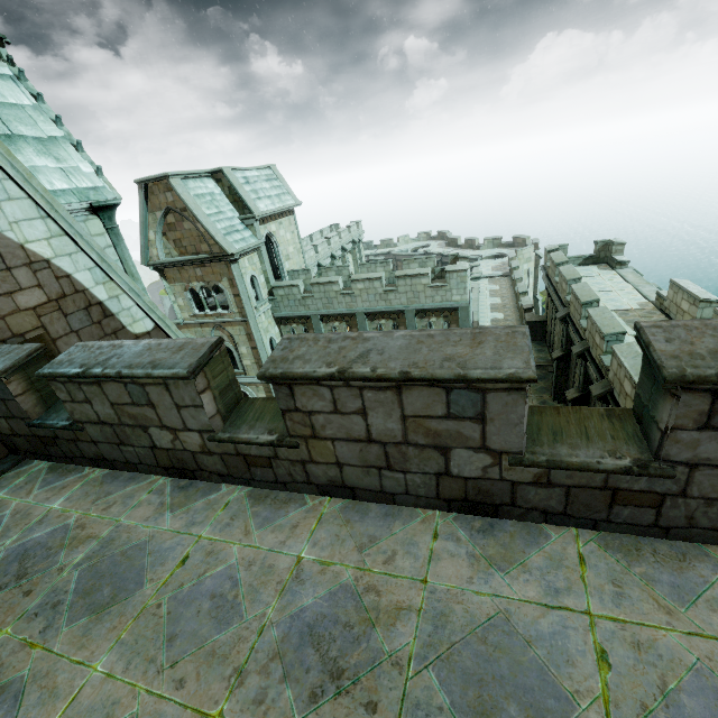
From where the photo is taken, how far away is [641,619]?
256 centimetres

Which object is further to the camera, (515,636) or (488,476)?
(488,476)

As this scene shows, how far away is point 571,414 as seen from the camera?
3270mm

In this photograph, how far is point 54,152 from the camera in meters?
7.40

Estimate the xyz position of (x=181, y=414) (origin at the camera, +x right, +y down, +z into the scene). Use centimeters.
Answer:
(-202, 63, 407)

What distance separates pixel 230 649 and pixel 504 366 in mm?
3088

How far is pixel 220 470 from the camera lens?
4379 mm

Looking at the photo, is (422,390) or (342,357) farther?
(342,357)

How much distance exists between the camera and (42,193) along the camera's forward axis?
245 inches

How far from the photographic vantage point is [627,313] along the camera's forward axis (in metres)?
15.4

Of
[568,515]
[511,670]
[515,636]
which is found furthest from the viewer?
[568,515]

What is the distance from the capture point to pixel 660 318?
1460 centimetres

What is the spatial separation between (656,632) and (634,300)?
18.1 metres

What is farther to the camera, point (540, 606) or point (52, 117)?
point (52, 117)

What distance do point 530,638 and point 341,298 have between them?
2128cm

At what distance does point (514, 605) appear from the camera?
2777 mm

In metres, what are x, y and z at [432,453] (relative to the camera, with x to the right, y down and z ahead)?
(0.67, 0.87, 3.30)

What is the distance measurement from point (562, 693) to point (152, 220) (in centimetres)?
2519

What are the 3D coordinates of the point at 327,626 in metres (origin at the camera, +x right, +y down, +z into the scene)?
(-0.26, 2.13, 2.86)

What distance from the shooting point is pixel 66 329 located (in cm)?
668

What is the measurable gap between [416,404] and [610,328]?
11.7 metres

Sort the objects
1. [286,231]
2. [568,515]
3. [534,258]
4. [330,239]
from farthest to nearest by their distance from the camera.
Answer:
[534,258] > [330,239] > [286,231] > [568,515]

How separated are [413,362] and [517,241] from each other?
5001 cm
